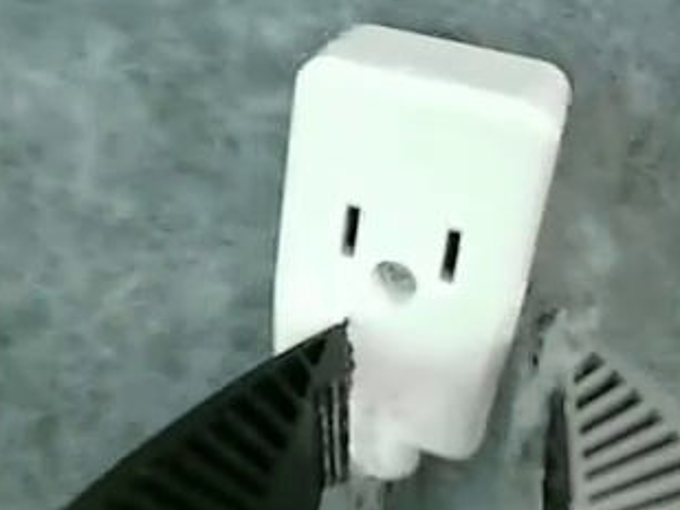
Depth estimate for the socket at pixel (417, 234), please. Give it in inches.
4.6 inches
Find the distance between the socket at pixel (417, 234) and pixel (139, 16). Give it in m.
0.046 meters
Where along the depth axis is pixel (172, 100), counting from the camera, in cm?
13.2 centimeters
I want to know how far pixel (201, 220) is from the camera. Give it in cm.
13.7 centimeters
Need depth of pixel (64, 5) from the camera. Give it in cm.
13.0 centimeters
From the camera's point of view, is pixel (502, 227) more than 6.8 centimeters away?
yep
